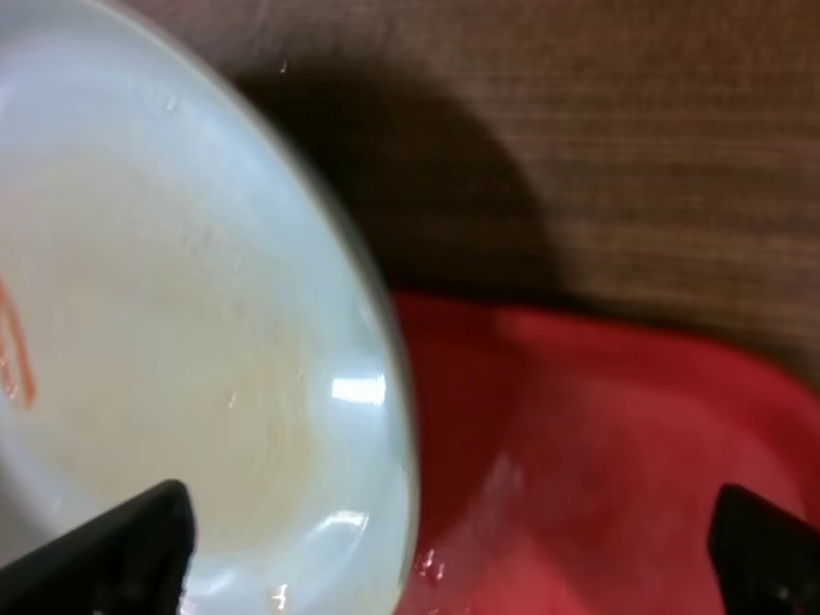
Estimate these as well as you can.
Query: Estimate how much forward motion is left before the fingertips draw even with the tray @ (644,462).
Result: 2.5 centimetres.
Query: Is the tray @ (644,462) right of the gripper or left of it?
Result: Right.
